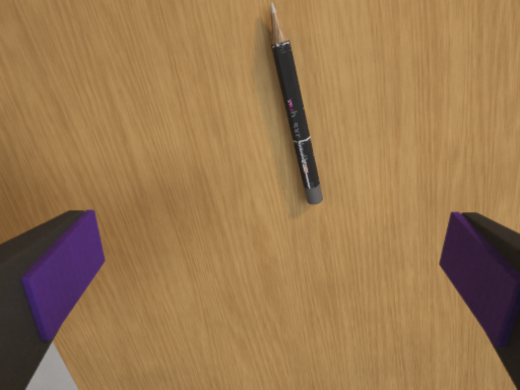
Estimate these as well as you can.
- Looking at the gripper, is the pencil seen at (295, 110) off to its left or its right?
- The pencil seen at (295, 110)? right.
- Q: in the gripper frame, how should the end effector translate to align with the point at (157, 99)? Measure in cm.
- Move 6.9cm to the left and 1.1cm up to align with the point at (157, 99).
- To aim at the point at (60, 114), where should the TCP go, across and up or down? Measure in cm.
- Jog 13.3cm to the left and 0.0cm up.
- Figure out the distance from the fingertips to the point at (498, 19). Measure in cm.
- It's 19.2cm.
